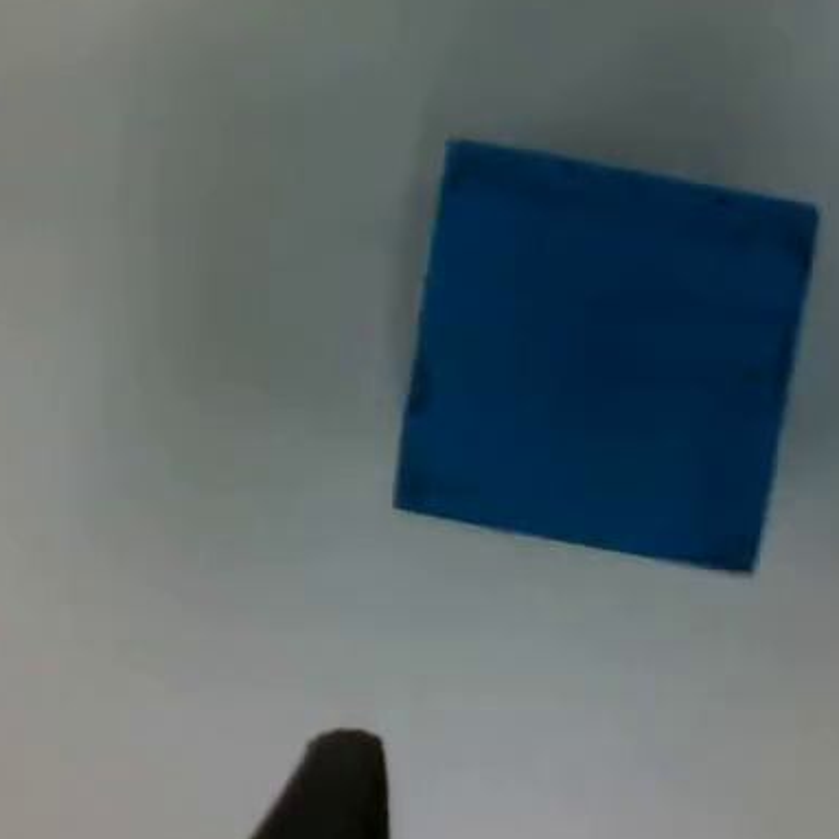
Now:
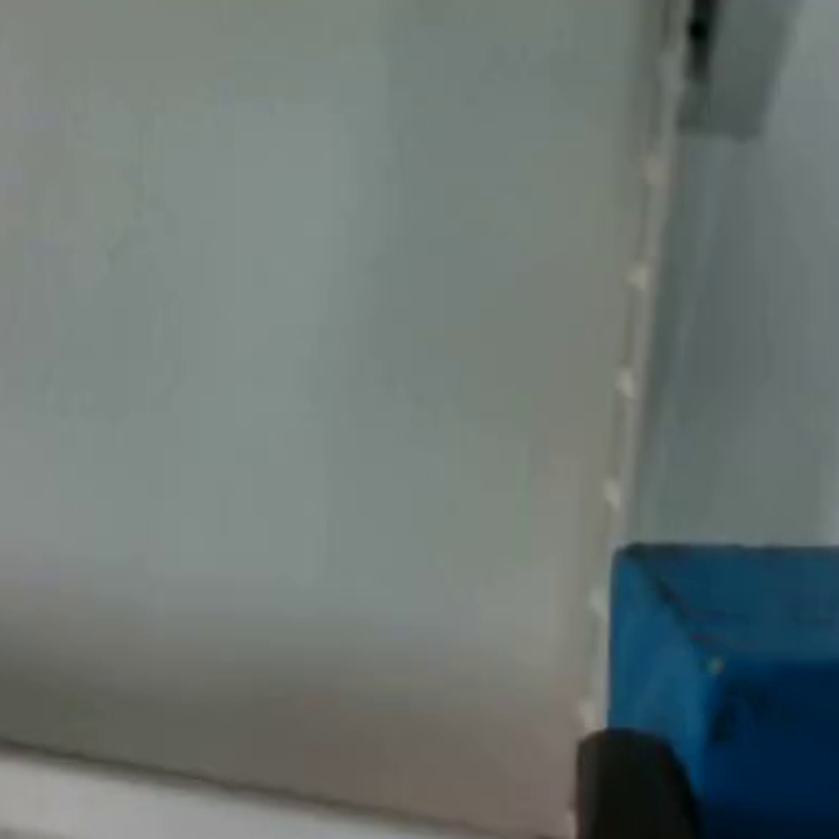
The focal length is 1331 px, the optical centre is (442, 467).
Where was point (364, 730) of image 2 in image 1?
out of view
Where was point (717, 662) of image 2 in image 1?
moved
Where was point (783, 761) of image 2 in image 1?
moved
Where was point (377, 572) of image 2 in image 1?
out of view
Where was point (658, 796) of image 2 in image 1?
on the gripper
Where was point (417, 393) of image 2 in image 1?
out of view
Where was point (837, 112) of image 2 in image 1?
out of view
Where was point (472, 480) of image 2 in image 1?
out of view
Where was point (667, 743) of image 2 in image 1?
on the gripper
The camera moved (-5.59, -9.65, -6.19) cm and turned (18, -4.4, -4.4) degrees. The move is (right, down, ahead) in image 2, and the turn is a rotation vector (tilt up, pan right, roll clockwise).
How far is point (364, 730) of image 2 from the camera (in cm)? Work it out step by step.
Same point in image 1: out of view, so can't triangulate
Estimated depth ≈ 30.6 cm
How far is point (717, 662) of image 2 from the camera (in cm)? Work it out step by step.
Same point in image 1: it moved, so can't triangulate
Estimated depth ≈ 10.5 cm
